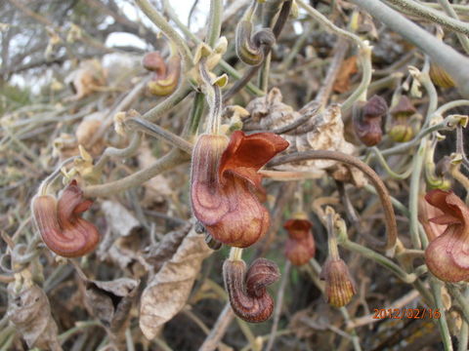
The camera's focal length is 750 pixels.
**Question:** Tell me which of the dried plant debris near [172, 284] and the twig near [362, 168] is more distant from the lens.
**Answer:** The dried plant debris

**Question:** I'm about to grab the dried plant debris near [172, 284]. How wide is it? A rough figure will do.
**Answer:** Approx. 15 millimetres

